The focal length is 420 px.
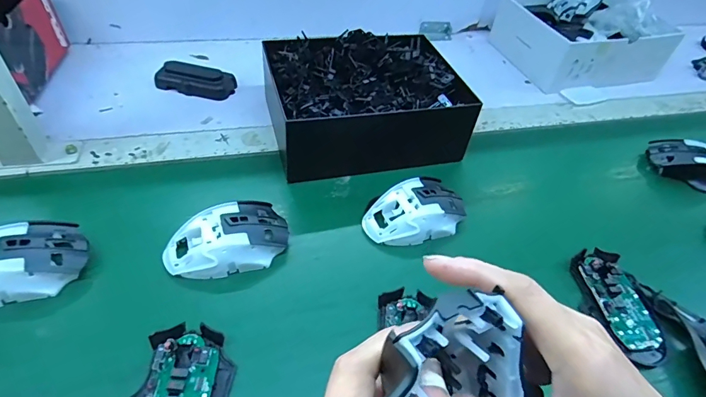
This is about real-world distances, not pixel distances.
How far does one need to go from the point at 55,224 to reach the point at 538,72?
27.37 inches

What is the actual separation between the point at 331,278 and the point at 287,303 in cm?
5.0

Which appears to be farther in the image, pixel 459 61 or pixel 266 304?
pixel 459 61

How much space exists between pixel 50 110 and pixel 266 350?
1.413ft

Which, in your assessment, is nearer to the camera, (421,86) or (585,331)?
(585,331)

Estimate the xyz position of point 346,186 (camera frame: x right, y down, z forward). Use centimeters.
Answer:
(-0.8, -1.4, 49.2)

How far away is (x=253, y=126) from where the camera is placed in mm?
550

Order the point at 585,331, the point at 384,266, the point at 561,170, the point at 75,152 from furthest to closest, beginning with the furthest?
1. the point at 561,170
2. the point at 75,152
3. the point at 384,266
4. the point at 585,331

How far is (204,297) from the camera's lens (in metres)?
0.37

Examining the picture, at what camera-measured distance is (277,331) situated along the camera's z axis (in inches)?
14.12

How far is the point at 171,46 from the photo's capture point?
677 mm

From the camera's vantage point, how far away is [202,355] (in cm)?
33.3

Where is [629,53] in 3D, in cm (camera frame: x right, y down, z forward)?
(45.3, -23.7, 68.8)

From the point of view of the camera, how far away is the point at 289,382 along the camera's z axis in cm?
33.6

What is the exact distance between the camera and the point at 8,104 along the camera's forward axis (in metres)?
0.41

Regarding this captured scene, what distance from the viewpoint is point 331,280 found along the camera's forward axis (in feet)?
1.32

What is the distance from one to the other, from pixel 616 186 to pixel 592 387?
1.693 ft

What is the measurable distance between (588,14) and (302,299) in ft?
2.44

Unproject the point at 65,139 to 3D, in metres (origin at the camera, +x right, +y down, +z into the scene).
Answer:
(-0.339, -0.070, 0.496)

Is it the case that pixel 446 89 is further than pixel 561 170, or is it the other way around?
pixel 561 170

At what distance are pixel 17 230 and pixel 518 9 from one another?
749 mm

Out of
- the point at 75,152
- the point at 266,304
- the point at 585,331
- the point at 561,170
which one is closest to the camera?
the point at 585,331

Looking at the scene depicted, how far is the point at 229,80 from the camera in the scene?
0.59 metres
